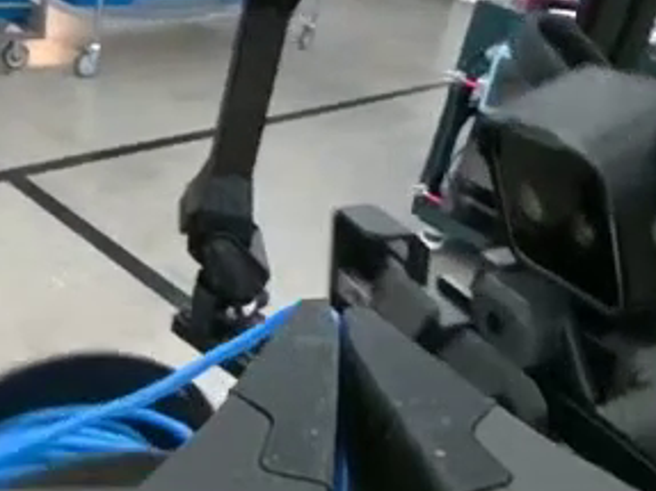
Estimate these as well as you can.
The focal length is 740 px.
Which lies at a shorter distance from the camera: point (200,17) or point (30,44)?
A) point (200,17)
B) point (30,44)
B) point (30,44)
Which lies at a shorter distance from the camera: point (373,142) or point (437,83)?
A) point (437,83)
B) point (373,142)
B) point (373,142)
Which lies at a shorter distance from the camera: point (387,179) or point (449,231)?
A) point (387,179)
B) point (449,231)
B) point (449,231)
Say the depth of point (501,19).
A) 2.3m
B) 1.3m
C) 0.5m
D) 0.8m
A) 2.3m
